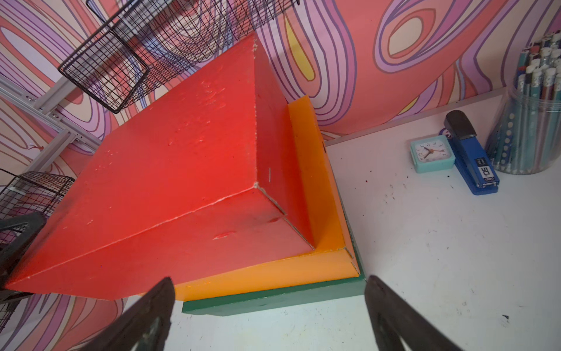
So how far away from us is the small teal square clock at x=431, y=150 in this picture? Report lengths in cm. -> roughly 40.8 centimetres
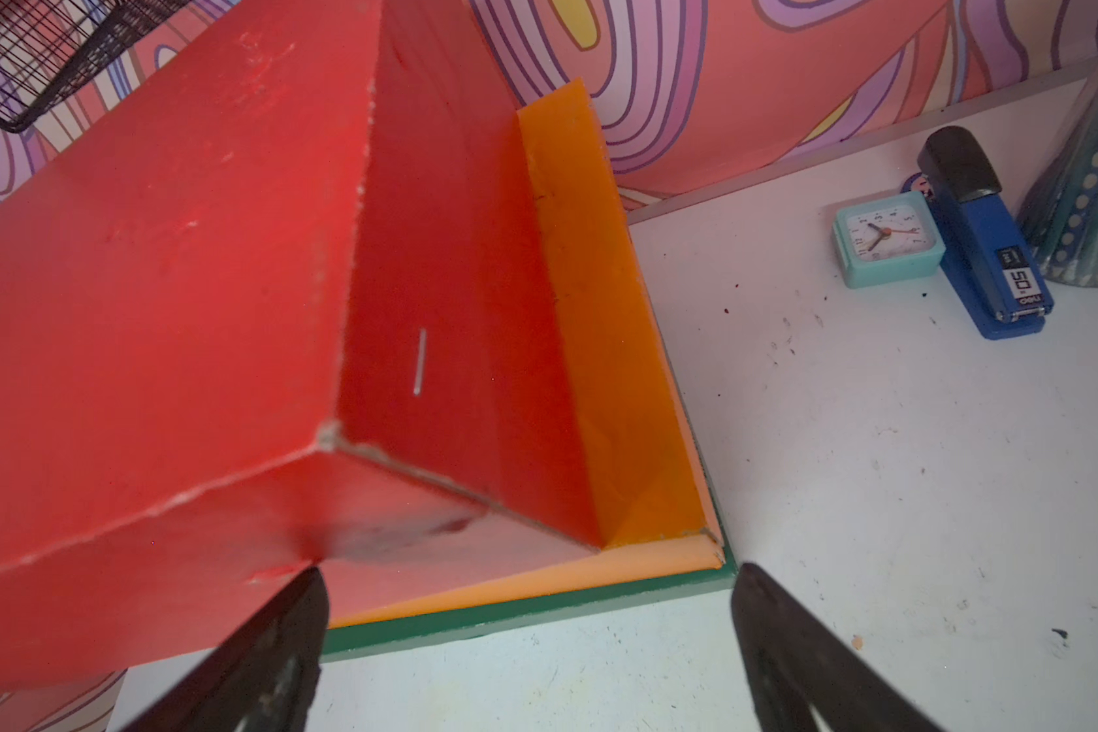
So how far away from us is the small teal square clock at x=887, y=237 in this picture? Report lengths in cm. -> roughly 36.5 centimetres
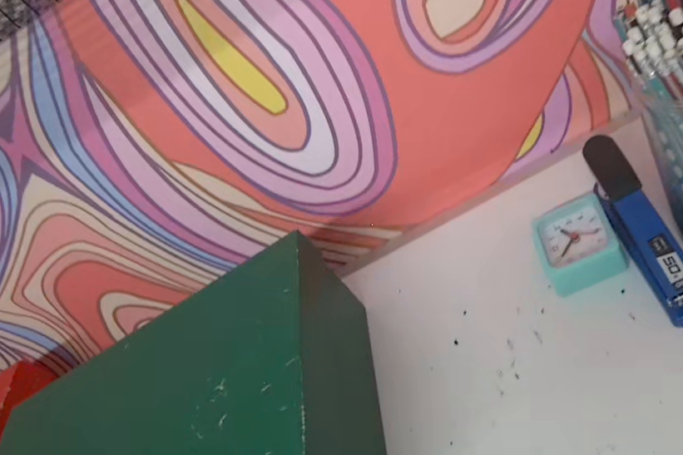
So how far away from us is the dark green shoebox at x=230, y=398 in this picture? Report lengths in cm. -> roughly 40.2 centimetres
